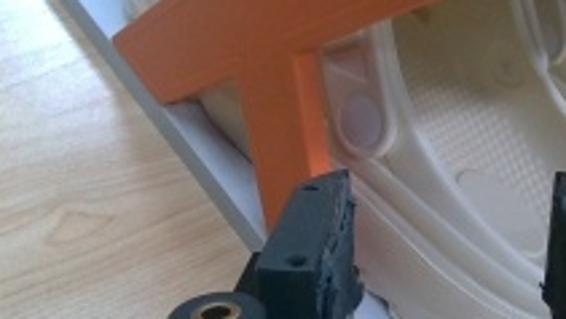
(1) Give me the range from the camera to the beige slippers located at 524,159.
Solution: 8.2 inches
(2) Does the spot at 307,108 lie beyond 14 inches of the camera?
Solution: nope
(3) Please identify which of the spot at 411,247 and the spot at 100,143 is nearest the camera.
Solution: the spot at 411,247
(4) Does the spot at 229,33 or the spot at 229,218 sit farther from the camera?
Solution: the spot at 229,218
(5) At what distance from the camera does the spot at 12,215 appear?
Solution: 8.1 inches
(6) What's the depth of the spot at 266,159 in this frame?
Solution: 7.2 inches
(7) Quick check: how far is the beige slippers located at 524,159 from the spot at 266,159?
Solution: 3.8 inches
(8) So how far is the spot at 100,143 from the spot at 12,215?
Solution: 1.6 inches
